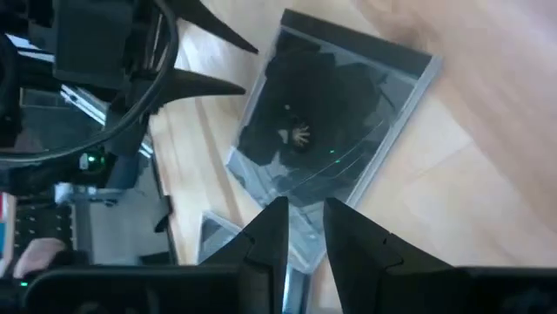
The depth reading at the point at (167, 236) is 14.3 inches.
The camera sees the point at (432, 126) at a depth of 5.6 inches.
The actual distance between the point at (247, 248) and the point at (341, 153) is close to 5.0 inches.
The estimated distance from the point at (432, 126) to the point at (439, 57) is 1.4 inches.
